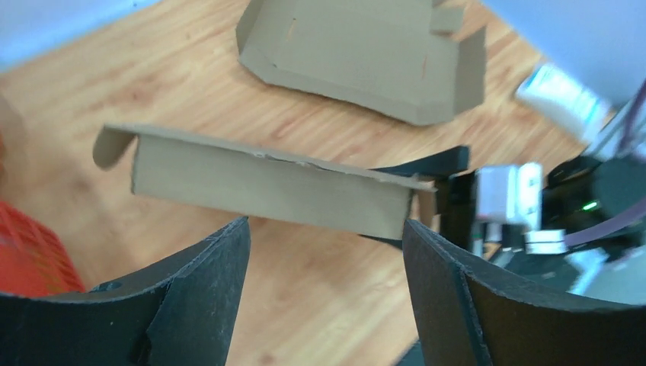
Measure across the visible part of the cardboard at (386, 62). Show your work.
Actual size: about 41.4 cm
Opposite edges: (241, 62), (485, 62)
Size in the image = 485 - 241 = 244 px
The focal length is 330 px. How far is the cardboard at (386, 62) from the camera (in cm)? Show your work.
Depth = focal length * actual size / size in the image = 330 * 41.4 / 244 = 56.0 cm
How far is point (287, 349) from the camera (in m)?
0.421
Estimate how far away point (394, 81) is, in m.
0.588
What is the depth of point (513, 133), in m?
0.587
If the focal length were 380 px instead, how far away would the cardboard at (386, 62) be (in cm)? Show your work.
Depth = focal length * actual size / size in the image = 380 * 41.4 / 244 = 64.5 cm
